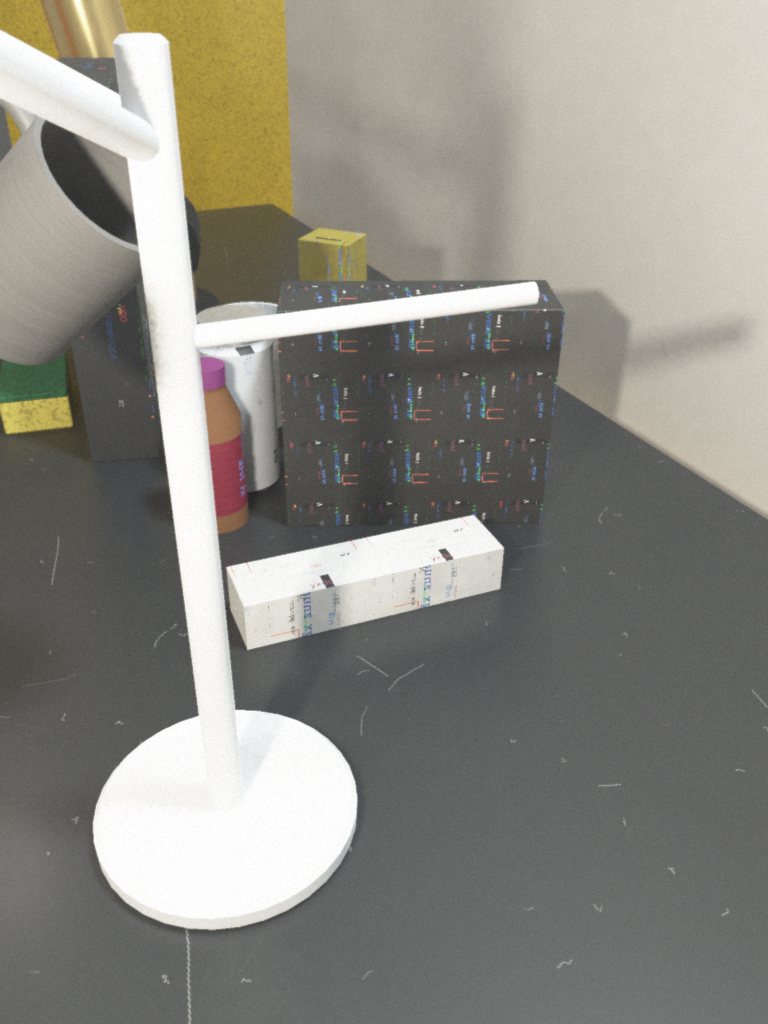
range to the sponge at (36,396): 82.3 centimeters
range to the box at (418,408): 66.0 centimeters
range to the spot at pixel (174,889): 42.0 centimeters
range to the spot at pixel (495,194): 104.1 centimeters
